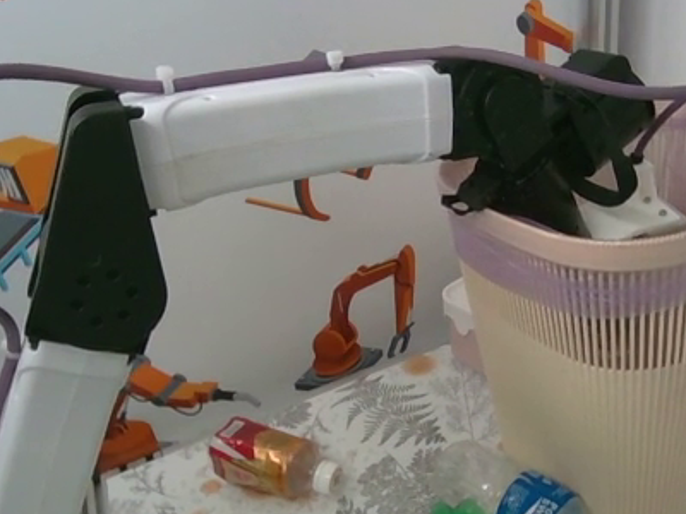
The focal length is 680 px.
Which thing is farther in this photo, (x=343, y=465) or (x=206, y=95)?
(x=343, y=465)

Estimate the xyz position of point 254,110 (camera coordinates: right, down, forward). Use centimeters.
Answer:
(-4.6, -7.6, 36.4)

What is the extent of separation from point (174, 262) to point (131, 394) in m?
0.169

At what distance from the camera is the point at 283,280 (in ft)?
2.650

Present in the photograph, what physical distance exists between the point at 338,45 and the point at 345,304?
307mm

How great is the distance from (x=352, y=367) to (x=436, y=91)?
55.8 centimetres

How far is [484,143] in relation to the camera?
413mm

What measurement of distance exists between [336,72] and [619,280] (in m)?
0.208

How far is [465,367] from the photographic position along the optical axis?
78.7 cm

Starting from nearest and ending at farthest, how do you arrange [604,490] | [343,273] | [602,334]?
1. [602,334]
2. [604,490]
3. [343,273]

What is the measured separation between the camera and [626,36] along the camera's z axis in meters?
0.846

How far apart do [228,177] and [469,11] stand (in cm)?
50.6

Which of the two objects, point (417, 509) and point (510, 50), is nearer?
point (417, 509)

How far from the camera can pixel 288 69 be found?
0.407m

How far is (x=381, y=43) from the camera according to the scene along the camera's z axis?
0.747 metres

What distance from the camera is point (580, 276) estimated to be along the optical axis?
41.4 cm

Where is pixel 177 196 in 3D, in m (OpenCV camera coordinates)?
(-0.087, -0.031, 0.365)

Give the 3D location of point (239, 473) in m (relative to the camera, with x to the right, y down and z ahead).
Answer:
(-0.101, 0.212, 0.652)

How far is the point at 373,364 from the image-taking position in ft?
2.961

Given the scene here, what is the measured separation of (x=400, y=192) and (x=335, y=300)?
155mm

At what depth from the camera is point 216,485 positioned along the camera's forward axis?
2.253 feet

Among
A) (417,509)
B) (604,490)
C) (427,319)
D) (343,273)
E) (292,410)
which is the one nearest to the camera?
(604,490)

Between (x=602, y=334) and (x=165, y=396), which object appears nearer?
(x=602, y=334)
